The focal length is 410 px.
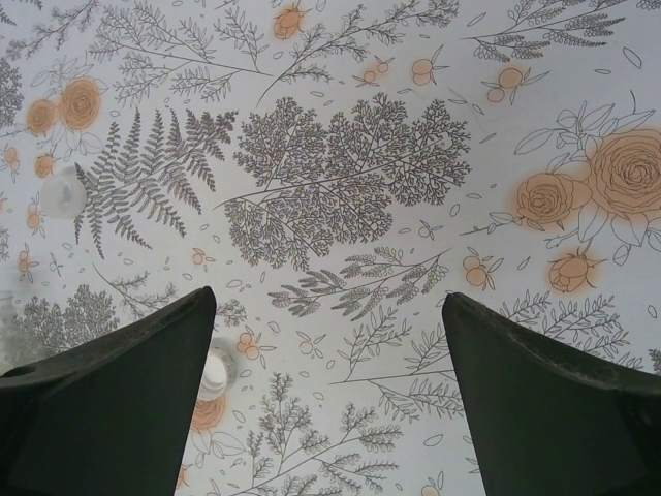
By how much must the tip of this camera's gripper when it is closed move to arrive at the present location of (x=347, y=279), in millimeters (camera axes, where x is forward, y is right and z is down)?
(90, 11, 0)

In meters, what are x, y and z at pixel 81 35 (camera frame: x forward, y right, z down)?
(0.308, -0.193, -0.162)

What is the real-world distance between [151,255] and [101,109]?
0.119m

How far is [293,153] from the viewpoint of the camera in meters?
0.252

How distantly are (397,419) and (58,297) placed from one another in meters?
0.265

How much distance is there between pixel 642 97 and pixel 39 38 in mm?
416

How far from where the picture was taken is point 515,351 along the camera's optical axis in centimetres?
9.0

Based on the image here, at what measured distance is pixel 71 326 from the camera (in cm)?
30.3

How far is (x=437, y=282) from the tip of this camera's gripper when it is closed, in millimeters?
96

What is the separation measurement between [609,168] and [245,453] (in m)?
0.264

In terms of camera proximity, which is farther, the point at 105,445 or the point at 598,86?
the point at 598,86

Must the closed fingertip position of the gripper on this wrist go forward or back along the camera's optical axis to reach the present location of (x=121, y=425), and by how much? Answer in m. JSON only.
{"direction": "back", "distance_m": 0.065}

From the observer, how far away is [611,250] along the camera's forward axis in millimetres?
199

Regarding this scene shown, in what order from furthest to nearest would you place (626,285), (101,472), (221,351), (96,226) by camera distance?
(96,226) → (221,351) → (626,285) → (101,472)

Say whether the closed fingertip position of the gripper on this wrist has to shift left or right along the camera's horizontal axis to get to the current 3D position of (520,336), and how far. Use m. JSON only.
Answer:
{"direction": "right", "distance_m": 0.047}

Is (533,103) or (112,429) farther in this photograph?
(533,103)

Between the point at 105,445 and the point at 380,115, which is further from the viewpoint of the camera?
the point at 380,115

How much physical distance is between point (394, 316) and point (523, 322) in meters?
0.067

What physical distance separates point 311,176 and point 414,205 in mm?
65

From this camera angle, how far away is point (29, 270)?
31.8 cm

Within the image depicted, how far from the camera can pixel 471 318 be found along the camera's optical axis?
0.117m

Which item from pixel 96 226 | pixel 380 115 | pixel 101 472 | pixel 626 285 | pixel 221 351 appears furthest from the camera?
pixel 96 226

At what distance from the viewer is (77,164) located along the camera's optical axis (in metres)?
0.306

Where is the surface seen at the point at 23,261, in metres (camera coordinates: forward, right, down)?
(0.320, -0.246, 0.012)

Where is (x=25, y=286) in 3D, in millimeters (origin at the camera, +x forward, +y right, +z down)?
(319, -243, 32)

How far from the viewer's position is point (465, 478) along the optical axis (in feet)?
0.711

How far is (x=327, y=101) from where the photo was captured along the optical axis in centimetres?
24.6
